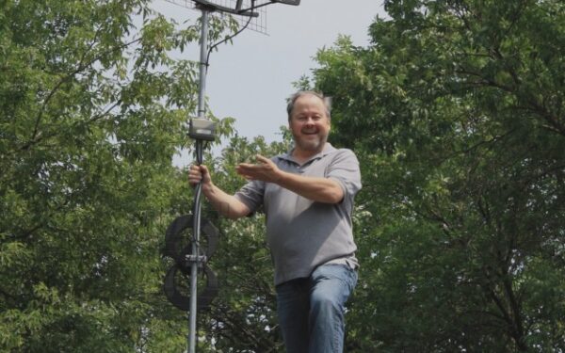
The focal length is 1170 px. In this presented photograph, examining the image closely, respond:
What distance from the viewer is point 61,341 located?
54.0ft

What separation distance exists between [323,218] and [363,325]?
16708 millimetres

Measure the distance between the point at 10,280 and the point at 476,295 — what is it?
7.60 m

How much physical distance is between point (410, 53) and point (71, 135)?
490cm

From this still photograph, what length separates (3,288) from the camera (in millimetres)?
17047

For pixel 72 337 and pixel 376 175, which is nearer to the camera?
pixel 72 337

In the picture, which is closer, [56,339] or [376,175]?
[56,339]

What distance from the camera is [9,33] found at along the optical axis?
57.9ft

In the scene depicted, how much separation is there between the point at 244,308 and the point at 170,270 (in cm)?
1786

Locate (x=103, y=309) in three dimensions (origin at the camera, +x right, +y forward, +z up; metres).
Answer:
(-2.62, 17.02, -1.94)

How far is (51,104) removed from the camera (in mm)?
17344

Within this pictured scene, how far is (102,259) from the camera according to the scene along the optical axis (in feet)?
59.1

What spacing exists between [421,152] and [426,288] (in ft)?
9.81

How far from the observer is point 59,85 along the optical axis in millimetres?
17438

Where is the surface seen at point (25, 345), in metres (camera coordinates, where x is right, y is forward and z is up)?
(-3.59, 16.31, -2.37)

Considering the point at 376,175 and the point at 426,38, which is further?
the point at 376,175

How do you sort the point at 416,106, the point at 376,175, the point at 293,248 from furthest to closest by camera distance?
1. the point at 376,175
2. the point at 416,106
3. the point at 293,248

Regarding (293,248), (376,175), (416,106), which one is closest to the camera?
(293,248)

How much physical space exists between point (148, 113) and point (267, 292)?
738cm

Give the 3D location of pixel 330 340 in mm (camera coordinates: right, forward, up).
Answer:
(173, 4148, -583)

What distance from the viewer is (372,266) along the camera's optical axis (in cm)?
2175

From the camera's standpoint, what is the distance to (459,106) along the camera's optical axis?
61.8ft

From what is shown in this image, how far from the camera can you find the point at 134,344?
17672 millimetres
